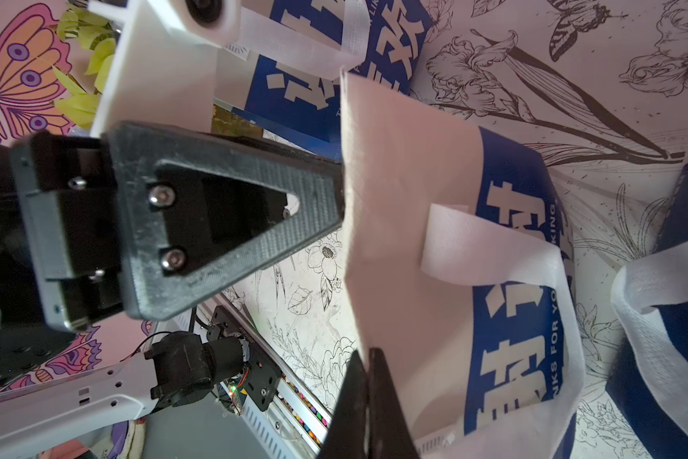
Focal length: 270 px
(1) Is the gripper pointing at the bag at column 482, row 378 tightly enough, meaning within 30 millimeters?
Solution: No.
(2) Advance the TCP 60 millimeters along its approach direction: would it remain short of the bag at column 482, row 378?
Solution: No.
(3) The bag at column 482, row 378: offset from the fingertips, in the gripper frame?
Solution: Right 59 millimeters / down 47 millimeters / forward 28 millimeters.
